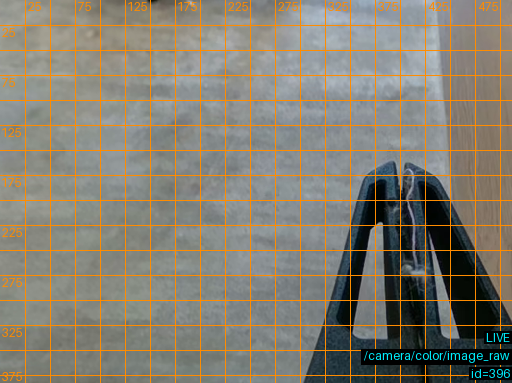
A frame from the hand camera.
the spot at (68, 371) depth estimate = 829 mm.
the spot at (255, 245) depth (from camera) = 924 mm.
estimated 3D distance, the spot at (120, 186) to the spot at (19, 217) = 178 mm.
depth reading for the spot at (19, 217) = 1014 mm.
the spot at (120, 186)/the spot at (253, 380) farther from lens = The spot at (120, 186).
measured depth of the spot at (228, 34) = 1306 mm.
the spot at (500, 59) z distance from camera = 1181 mm.
